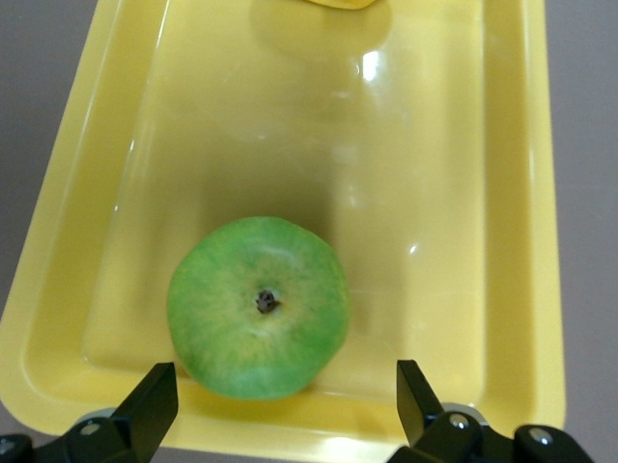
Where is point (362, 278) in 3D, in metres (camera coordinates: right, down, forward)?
(0.028, 0.024, 0.202)

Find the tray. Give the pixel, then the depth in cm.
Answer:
[58,241], 18.3 cm

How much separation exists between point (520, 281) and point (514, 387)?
0.051 meters

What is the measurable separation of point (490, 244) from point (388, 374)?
0.091 meters

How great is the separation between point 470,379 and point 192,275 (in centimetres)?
14.7

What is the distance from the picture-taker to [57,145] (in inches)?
7.41

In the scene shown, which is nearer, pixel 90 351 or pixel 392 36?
pixel 90 351

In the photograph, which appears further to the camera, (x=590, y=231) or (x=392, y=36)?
(x=392, y=36)

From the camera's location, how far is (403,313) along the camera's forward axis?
0.648 feet

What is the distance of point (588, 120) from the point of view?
9.33 inches

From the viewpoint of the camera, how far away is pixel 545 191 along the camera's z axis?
0.188 m

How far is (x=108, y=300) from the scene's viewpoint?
0.196 meters

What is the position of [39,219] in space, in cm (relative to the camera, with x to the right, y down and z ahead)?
(-13.1, -0.7, 17.8)

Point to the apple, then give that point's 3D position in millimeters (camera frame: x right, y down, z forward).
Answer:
(257, 307), at (-20, 27, 138)

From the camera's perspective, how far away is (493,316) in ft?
0.639

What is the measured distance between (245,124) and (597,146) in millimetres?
220

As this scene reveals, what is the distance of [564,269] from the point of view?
0.211 meters

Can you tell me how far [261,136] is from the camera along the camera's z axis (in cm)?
22.6

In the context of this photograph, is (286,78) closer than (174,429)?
No
